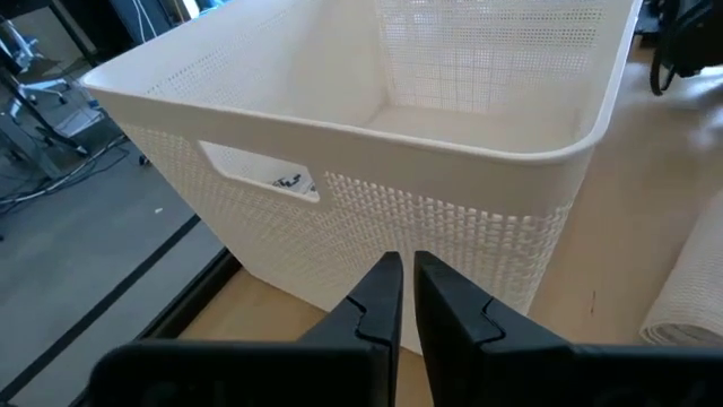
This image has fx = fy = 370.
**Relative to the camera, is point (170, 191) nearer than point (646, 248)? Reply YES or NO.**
NO

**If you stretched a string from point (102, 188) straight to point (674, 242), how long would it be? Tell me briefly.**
Around 2.64 m.

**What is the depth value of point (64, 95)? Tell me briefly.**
Point (64, 95) sits about 3.12 m away.

